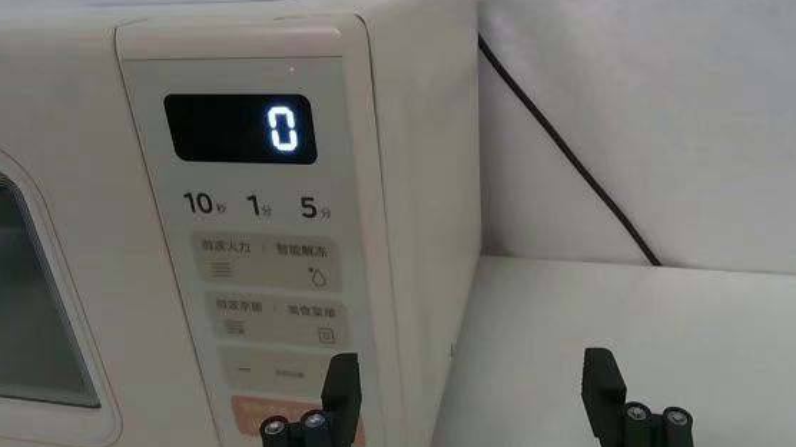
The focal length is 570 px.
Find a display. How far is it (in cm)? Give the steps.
Pixel: (221, 128)
Opposite edges: (240, 95), (240, 162)
Size in pixels = 162 − 95 = 67 px
True size ≈ 2.3 cm
Distance from the camera = focal length × true size / size in pixels = 570 × 2.3 / 67 = 19.6 cm
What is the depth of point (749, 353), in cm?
39.0
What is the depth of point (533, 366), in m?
0.390
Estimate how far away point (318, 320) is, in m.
0.211
